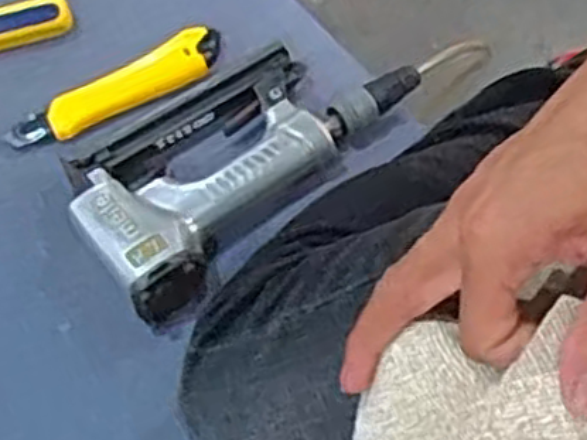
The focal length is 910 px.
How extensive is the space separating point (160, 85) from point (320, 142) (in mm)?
132

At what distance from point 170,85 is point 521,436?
41.9 centimetres

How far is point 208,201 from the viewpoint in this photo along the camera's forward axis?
1.953 ft

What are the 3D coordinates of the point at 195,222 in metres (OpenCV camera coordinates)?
(-0.062, 0.002, 0.590)

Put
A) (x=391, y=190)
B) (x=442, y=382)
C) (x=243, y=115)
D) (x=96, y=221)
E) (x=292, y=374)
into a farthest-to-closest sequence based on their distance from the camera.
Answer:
(x=243, y=115)
(x=96, y=221)
(x=391, y=190)
(x=292, y=374)
(x=442, y=382)

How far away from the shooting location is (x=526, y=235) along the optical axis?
30.6 cm

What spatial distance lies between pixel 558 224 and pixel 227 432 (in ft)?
0.704

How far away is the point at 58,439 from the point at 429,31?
1287 millimetres

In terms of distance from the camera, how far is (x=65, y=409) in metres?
0.559

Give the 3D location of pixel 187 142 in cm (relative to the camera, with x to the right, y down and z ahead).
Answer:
(-7.3, -5.3, 63.9)

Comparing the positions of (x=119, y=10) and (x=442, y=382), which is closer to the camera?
(x=442, y=382)

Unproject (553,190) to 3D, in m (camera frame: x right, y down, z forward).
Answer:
(0.088, -0.010, 0.303)

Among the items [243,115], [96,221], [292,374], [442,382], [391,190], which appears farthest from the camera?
[243,115]

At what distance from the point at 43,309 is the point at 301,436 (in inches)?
9.33

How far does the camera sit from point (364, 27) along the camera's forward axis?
167.4cm

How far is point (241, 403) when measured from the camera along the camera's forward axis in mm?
444

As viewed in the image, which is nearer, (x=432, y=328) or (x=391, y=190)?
(x=432, y=328)

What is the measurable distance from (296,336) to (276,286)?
33mm

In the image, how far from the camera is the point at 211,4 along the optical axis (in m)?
0.715

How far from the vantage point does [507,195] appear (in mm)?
310

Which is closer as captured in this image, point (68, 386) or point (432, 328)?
point (432, 328)

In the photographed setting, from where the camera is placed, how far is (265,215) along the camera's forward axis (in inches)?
24.22

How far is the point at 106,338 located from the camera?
1.893ft
